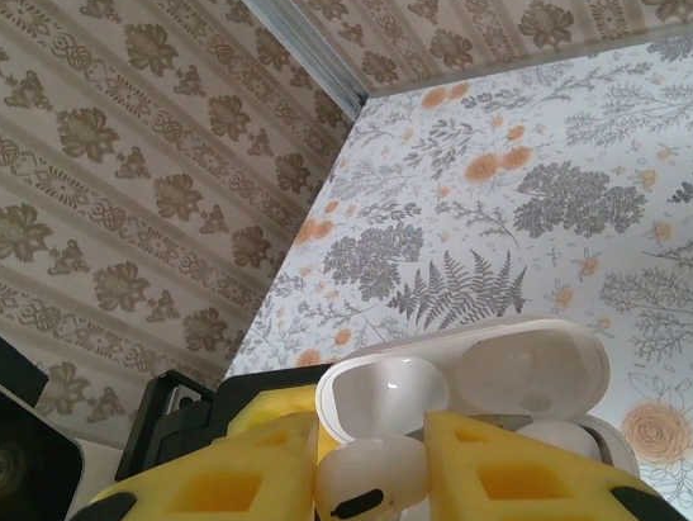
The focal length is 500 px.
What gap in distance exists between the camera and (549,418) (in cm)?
9.5

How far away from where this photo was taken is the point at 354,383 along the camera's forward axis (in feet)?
0.340

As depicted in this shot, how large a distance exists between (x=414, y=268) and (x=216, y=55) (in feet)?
1.409

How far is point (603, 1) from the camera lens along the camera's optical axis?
20.74 inches

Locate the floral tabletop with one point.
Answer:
(616, 197)

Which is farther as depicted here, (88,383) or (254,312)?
(254,312)

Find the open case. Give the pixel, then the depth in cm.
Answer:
[527, 366], 9.4 cm

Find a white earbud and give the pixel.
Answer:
[356, 491]

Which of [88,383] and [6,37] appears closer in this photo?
[6,37]

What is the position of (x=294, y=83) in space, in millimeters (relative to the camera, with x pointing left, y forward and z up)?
(84, 800, 289)

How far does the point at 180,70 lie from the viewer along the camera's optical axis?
674mm

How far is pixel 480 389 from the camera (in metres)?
0.097

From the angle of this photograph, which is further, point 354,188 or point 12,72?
point 354,188

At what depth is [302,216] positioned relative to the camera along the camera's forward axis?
83.2 cm

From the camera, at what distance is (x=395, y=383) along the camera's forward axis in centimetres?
10.1

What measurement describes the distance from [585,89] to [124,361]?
2.144ft

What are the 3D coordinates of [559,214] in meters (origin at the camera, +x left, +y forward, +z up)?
(-0.204, 0.466, 0.044)

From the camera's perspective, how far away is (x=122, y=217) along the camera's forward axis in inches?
25.31

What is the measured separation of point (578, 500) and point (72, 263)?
0.658 m

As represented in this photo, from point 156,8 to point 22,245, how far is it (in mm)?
344
